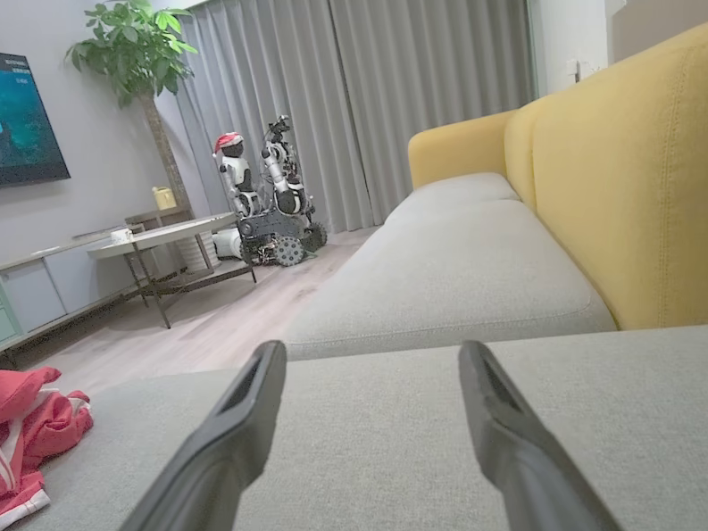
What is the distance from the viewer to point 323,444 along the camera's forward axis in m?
0.364

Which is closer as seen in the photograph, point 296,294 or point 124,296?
point 296,294

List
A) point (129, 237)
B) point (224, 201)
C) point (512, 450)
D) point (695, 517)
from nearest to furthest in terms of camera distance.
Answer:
point (512, 450)
point (695, 517)
point (129, 237)
point (224, 201)

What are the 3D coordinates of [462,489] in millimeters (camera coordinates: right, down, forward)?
(74, 151, 280)

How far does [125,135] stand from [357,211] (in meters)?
1.881

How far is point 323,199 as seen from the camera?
4.032 metres

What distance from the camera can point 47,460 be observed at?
18.26 inches

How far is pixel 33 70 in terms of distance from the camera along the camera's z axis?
2.805m

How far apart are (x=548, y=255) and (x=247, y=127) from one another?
143.62 inches

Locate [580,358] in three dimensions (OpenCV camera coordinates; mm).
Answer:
(222, 90, 415)

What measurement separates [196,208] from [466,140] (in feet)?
8.091

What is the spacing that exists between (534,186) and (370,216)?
8.060ft

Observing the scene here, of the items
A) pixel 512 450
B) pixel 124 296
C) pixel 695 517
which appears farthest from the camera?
pixel 124 296

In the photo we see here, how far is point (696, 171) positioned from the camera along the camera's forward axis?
0.504 m

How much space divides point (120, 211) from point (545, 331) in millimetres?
3305

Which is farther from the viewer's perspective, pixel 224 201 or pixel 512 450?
pixel 224 201

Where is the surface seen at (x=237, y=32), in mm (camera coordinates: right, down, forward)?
(-962, -1914, 3890)

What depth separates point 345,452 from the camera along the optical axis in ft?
1.136

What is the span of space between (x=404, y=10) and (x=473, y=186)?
2.047 m

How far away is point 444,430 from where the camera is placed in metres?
0.345

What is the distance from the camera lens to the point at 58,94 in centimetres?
294.5

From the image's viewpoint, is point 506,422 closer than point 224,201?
Yes

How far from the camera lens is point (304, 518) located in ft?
0.946
